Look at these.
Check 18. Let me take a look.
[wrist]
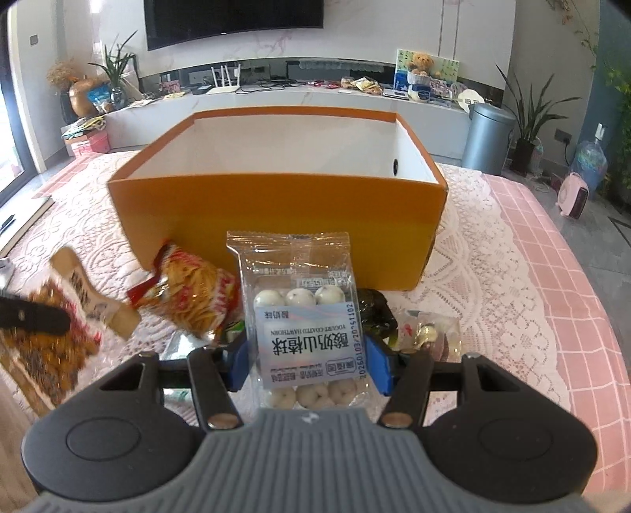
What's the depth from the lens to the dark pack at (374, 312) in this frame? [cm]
24 cm
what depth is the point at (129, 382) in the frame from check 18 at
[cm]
7 cm
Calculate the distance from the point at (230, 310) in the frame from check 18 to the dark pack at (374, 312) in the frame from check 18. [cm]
12 cm
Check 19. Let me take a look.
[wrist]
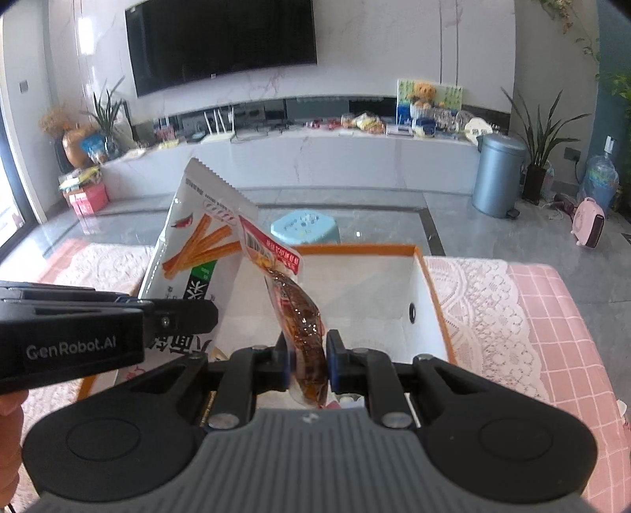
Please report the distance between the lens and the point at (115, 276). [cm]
48 cm
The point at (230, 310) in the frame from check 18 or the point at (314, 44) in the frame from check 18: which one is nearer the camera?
the point at (230, 310) in the frame from check 18
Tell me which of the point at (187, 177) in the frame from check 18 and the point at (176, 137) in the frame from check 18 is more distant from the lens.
the point at (176, 137) in the frame from check 18
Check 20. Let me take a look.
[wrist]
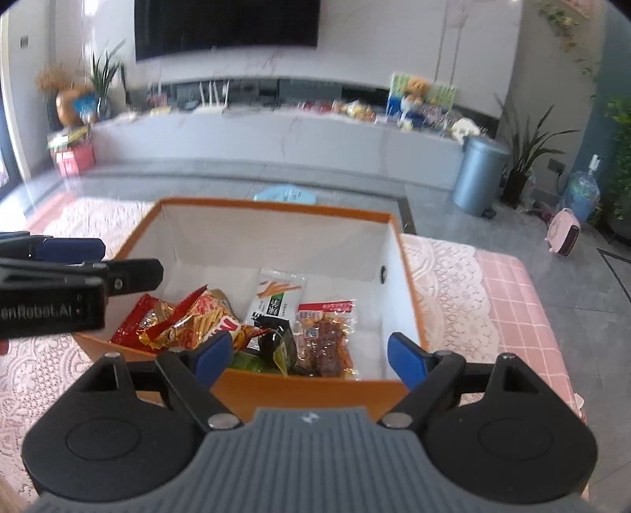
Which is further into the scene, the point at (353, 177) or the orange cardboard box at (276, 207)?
the point at (353, 177)
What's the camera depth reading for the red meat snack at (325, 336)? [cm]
31 cm
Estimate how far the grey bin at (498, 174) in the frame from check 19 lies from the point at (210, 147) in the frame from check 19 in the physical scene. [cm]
157 cm
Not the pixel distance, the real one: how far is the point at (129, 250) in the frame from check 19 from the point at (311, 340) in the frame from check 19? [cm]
58 cm
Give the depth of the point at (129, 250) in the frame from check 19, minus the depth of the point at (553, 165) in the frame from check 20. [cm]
-99 cm
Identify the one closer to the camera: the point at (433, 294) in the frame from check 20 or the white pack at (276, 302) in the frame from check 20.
the white pack at (276, 302) in the frame from check 20
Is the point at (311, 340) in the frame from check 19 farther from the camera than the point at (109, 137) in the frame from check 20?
no
